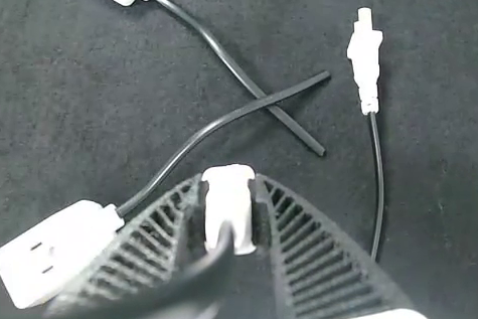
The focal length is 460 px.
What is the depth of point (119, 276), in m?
0.091
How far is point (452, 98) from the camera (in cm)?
23.1
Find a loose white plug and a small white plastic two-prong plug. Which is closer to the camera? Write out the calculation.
Loose white plug: pixel (364, 57), depth: about 22.6 cm
Small white plastic two-prong plug: pixel (227, 212), depth: about 12.2 cm
Comparison: 12.2 < 22.6
Answer: small white plastic two-prong plug
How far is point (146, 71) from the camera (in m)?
0.247
